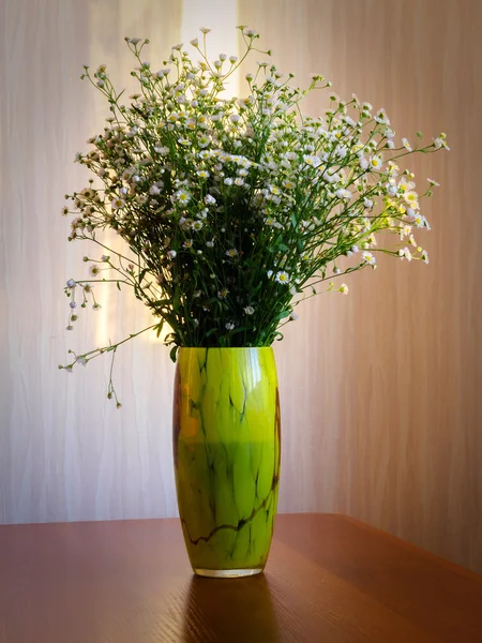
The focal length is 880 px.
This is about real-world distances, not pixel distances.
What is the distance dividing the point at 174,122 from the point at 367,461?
159 centimetres

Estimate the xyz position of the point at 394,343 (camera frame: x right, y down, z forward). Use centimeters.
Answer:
(44, 6, 251)

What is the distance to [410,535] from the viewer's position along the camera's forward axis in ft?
8.27

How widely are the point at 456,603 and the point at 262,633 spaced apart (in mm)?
246

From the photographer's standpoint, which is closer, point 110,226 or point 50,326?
point 110,226

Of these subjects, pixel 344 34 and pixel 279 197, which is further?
pixel 344 34

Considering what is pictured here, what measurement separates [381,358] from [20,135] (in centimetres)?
116

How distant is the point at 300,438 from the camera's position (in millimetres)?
2475

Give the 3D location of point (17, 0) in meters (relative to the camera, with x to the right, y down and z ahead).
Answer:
(-0.59, -0.84, 2.31)

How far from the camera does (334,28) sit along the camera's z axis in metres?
2.49

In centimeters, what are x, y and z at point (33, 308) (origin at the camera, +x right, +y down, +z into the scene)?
(-54, -4, 232)

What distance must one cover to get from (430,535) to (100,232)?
1260 millimetres

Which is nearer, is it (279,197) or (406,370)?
(279,197)

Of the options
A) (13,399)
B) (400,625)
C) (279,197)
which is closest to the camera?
(400,625)

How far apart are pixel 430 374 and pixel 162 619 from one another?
1682 millimetres

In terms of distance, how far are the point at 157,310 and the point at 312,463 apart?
1401 mm

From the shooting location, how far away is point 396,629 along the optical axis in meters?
0.92

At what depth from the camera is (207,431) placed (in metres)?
1.12

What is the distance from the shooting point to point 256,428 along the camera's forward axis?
1.13 m

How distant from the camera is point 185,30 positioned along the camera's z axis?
241 cm

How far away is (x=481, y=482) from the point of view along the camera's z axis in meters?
2.49

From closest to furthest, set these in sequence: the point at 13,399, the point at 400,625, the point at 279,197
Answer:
the point at 400,625 < the point at 279,197 < the point at 13,399

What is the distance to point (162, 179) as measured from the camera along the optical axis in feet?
3.81
